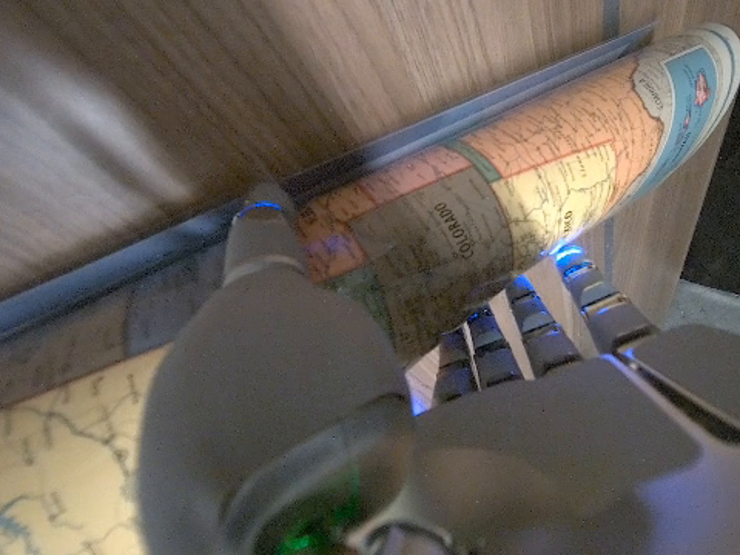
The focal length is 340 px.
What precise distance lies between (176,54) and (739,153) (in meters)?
0.791

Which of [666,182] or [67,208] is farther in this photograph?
[666,182]

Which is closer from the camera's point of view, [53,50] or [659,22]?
[53,50]

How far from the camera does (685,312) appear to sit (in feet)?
2.511

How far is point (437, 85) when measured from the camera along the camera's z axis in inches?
7.12

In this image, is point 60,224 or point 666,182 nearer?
point 60,224

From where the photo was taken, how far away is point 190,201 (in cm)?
14.8

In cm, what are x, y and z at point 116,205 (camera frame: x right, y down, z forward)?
(-9.0, -2.3, 13.8)

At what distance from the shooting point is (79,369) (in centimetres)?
10.3

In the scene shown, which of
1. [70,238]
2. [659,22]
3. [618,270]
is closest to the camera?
[70,238]

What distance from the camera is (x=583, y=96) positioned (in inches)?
6.33

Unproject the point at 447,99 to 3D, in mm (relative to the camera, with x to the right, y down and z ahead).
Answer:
(44, -89, 187)

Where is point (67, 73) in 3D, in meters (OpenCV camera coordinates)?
(-0.089, -0.056, 0.118)

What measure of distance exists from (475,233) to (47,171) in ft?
0.473

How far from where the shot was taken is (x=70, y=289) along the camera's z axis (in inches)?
5.38

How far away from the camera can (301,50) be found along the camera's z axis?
0.144 metres

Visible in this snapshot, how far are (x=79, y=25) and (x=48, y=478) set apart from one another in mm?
114

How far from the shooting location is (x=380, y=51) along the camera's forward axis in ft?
0.522

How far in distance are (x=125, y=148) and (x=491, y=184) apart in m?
0.133

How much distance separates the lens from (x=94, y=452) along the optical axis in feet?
0.303

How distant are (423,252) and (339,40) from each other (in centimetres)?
9.1

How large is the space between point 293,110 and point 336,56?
2.8 centimetres

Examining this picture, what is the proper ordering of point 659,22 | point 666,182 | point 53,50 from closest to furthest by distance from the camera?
point 53,50
point 659,22
point 666,182
